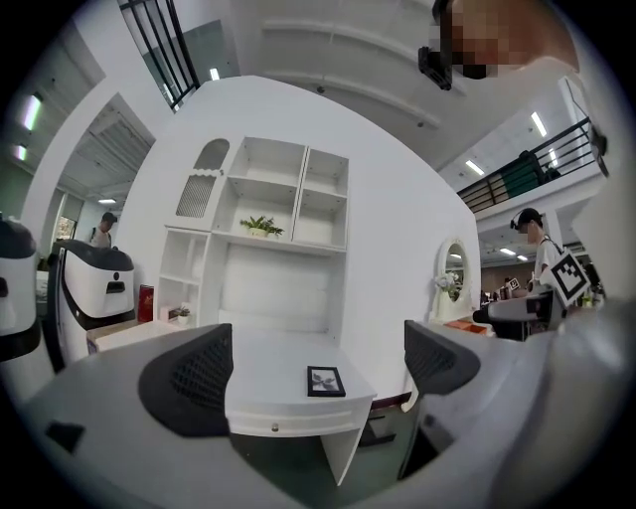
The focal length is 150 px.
Of pixel (x=220, y=190) and pixel (x=319, y=291), which sits deeper in the scene?
Options: pixel (x=220, y=190) | pixel (x=319, y=291)
pixel (x=319, y=291)
What's the depth to pixel (x=397, y=294)?
Options: 1972 millimeters | 1045 millimeters | 3722 millimeters | 7022 millimeters
1045 millimeters
Hey, which is nearer the camera, pixel (x=305, y=347) or pixel (x=347, y=169)?
Options: pixel (x=305, y=347) | pixel (x=347, y=169)
pixel (x=305, y=347)
depth from camera for pixel (x=363, y=371)
Options: 620 millimeters | 898 millimeters | 428 millimeters
898 millimeters
How far is pixel (x=393, y=350) from me, looking through this camera?
Options: 477 millimeters | 968 millimeters
968 millimeters
